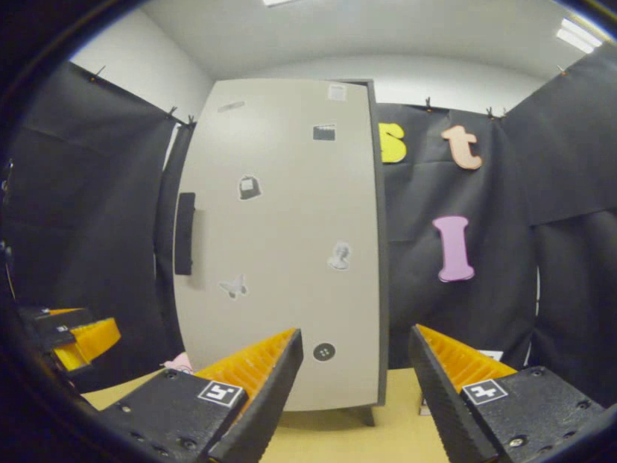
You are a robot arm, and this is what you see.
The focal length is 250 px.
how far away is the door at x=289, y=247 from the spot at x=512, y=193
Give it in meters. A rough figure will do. 0.94
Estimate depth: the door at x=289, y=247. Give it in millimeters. 312
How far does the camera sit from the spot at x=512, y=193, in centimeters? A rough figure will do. 69
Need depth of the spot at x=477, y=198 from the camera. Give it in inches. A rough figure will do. 29
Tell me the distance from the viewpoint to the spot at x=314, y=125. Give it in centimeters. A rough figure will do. 34
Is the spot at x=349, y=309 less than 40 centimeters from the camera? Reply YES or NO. YES
